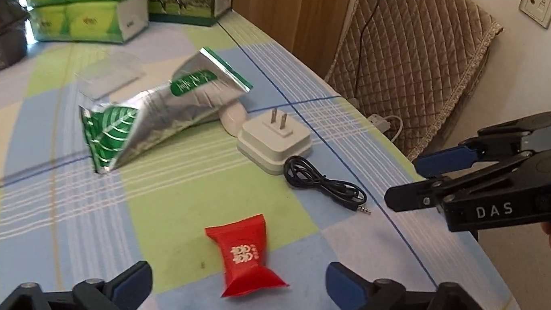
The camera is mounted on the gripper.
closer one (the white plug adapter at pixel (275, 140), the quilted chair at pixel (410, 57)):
the white plug adapter
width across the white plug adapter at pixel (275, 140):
60 millimeters
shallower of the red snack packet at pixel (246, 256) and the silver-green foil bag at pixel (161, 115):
the red snack packet
